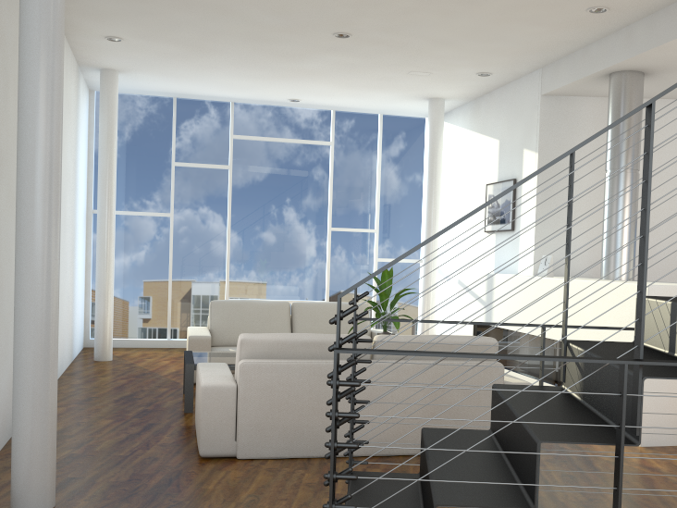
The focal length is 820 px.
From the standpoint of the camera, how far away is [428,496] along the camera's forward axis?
222 cm

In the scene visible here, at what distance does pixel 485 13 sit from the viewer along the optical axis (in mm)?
4903

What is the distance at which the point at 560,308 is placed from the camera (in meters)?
5.08

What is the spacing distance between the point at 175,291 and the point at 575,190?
3.95 metres

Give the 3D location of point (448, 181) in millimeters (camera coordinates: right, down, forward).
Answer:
(1082, -710, 8092)

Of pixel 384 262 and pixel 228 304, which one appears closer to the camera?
pixel 228 304

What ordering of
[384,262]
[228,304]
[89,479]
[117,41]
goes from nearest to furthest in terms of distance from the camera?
[89,479]
[117,41]
[228,304]
[384,262]

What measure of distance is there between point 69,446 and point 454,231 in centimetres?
478

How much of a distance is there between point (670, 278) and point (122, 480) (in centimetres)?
445

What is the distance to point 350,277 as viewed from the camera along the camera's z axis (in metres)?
8.40

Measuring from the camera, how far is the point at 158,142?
26.2 feet

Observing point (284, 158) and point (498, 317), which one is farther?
point (284, 158)

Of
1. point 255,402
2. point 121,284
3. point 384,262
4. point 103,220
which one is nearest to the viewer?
point 255,402

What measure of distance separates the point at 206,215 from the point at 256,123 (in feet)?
3.38

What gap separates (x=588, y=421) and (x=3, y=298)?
8.84 feet

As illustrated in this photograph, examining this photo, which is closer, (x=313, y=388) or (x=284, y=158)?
(x=313, y=388)

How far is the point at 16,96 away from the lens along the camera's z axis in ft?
13.1

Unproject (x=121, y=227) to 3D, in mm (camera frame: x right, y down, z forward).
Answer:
(-2063, -252, 7920)

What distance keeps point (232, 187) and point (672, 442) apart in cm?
510

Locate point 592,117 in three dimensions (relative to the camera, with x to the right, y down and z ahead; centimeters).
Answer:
(191, -102, 615)

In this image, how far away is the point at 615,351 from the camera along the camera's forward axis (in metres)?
2.52

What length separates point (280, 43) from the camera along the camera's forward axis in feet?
19.1

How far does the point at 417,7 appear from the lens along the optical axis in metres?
4.86
